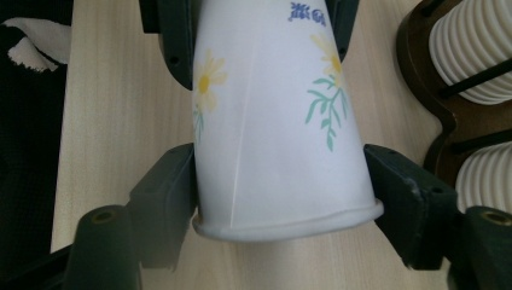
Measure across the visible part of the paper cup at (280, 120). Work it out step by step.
True size ≈ 4.3 cm
Endpoints: (195, 120), (354, 120)
Size in pixels = 354 - 195 = 159 px
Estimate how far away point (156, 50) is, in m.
0.157
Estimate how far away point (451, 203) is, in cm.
6.0
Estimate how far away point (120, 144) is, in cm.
14.1
